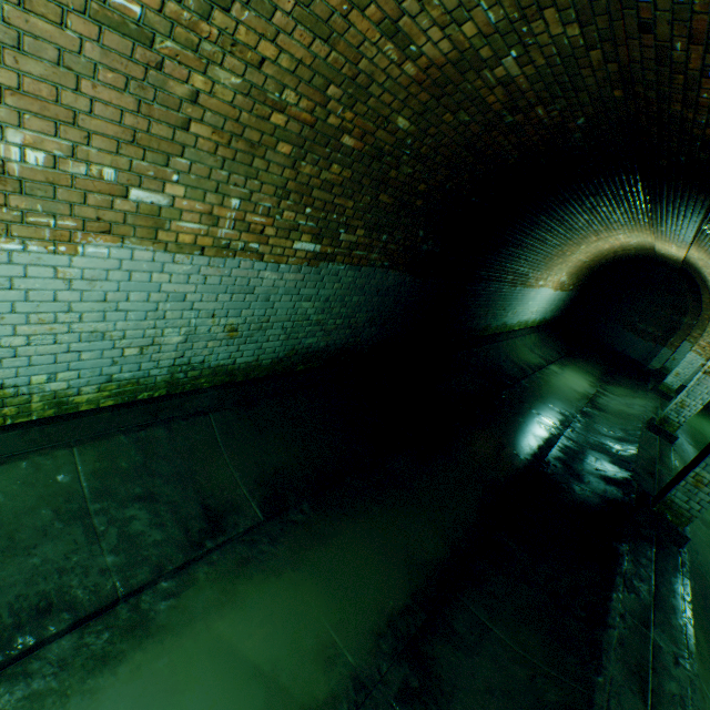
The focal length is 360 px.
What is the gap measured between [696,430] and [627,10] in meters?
14.8

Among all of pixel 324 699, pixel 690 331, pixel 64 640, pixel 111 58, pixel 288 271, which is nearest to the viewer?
pixel 111 58

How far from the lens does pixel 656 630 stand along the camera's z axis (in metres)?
3.74

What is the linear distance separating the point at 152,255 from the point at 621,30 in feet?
12.4

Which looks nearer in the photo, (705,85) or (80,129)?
(80,129)

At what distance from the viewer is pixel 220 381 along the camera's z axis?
4188 millimetres

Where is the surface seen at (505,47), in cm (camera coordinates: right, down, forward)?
(115, -235, 271)

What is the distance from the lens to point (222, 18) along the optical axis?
205 cm

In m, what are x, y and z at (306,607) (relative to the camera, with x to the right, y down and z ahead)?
(-0.43, 2.25, 3.17)

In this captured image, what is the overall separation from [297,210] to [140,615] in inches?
145

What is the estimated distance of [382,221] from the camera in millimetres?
4457

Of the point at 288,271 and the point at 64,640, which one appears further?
the point at 288,271

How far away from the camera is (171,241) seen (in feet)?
9.52

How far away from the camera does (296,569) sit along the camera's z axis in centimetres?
342

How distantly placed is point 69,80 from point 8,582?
325cm

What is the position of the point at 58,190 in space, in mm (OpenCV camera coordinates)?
(-1876, -1041, 2244)

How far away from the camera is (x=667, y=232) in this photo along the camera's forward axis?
26.6ft

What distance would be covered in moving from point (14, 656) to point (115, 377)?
1.97 meters

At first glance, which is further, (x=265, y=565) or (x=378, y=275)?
(x=378, y=275)

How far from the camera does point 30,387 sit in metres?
2.81

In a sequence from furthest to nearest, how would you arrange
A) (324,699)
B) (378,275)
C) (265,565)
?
(378,275) → (265,565) → (324,699)

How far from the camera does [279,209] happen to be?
338 centimetres

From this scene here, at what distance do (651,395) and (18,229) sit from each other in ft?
54.3
